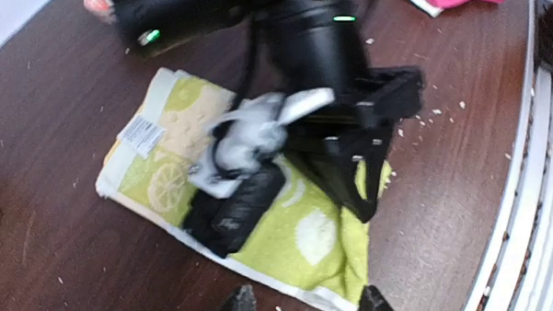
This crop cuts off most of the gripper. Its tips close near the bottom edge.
Query: If the gripper were to line up with the white care label at (142, 133), would it shift left or right?
Result: Left, no doubt.
Query: Could you estimate how far the white care label at (142, 133) is from the camera?
Result: It's about 23.8 centimetres away.
